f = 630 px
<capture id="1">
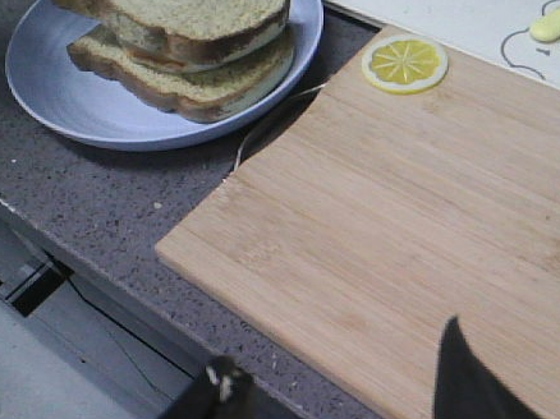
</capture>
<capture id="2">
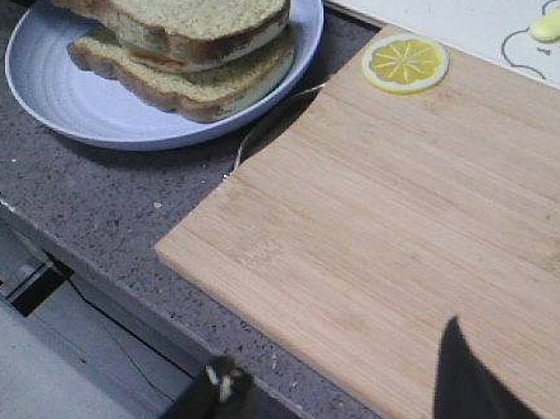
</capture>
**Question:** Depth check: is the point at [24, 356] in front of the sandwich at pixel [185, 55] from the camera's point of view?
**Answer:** No.

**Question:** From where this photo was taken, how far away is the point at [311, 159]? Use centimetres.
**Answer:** Around 38.4 cm.

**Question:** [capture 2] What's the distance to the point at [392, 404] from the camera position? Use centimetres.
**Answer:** Around 29.0 cm.

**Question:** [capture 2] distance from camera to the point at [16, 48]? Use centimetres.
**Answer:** Around 46.4 cm.

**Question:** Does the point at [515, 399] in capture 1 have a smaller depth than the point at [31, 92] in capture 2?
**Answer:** Yes.

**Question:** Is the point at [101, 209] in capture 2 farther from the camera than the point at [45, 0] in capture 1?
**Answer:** No.

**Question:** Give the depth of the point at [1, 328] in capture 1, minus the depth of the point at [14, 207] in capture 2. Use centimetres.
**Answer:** 89.7 cm.

